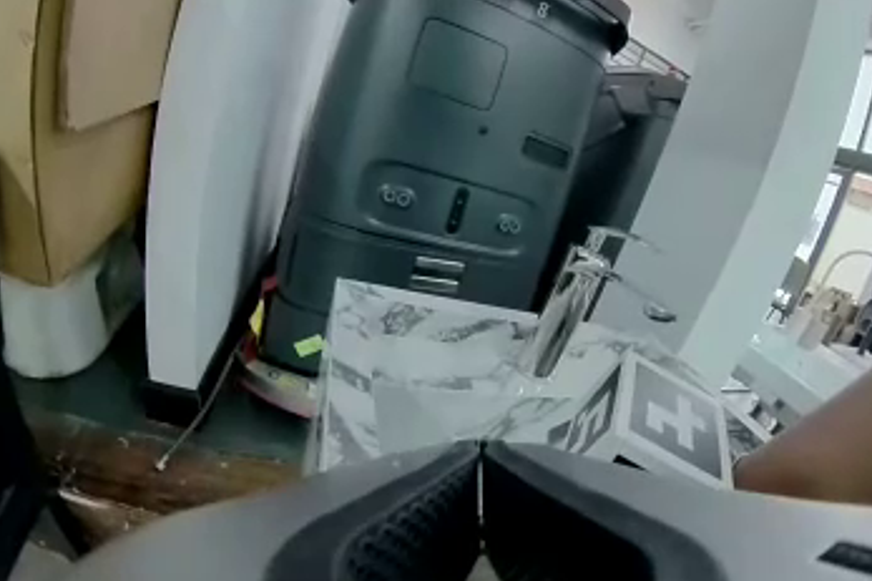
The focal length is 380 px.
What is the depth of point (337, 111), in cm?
62.0
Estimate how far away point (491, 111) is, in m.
0.654
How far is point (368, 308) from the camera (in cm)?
36.2
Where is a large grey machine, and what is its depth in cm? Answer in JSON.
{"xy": [473, 49], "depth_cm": 60.2}
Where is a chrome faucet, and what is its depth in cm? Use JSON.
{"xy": [586, 272], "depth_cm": 36.4}
